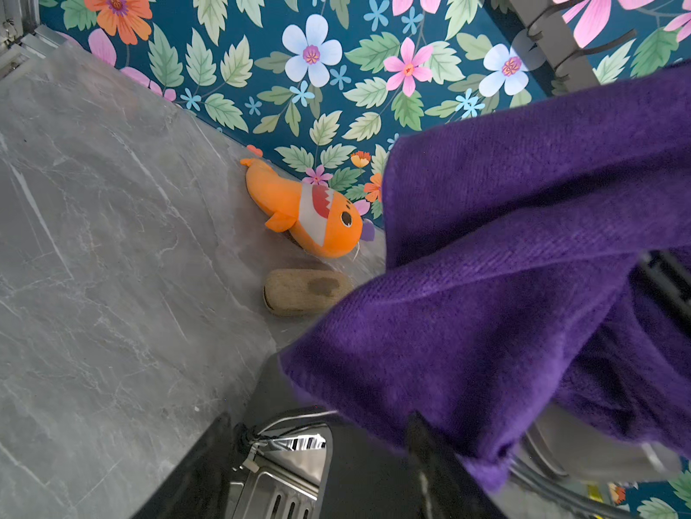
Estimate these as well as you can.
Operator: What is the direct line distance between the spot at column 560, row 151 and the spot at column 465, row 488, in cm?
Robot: 10.2 centimetres.
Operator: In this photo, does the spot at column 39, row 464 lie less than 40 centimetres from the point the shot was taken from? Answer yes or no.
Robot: Yes.
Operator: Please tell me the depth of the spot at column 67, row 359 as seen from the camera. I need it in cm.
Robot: 24.7 centimetres.
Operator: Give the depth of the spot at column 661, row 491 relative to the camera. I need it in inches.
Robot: 24.2 inches.
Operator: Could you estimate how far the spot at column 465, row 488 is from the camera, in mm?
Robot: 65 millimetres.
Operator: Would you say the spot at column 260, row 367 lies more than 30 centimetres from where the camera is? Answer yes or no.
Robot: Yes.
